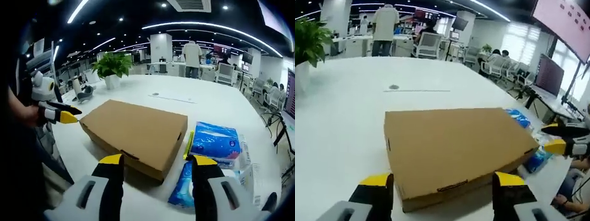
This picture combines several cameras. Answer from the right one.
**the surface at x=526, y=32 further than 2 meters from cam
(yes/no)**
yes

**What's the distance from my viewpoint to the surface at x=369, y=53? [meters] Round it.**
The camera is 2.67 meters from the surface at x=369, y=53.

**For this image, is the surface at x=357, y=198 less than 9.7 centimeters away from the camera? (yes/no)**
yes

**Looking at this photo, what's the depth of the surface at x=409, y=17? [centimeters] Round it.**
503 centimeters, roughly.

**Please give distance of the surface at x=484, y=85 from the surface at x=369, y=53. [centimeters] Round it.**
Roughly 300 centimeters in a straight line.

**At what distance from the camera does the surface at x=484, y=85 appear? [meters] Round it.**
0.81 meters or so.

